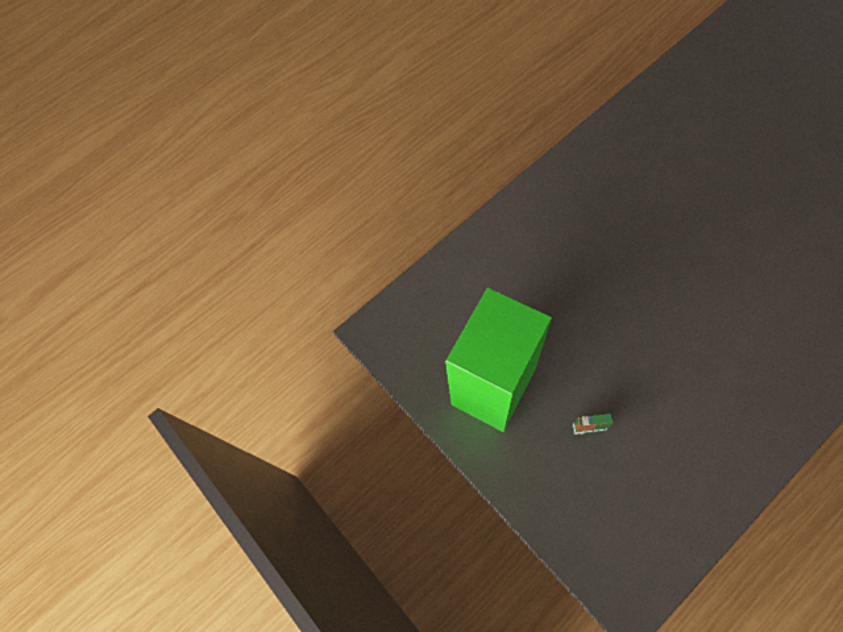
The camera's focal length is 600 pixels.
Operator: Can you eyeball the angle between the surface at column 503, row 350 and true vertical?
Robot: roughly 90°
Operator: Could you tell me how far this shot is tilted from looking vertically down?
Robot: roughly 23°
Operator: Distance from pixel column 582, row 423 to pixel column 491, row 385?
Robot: roughly 240 millimeters
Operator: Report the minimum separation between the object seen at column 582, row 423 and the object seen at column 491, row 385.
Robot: roughly 100 millimeters
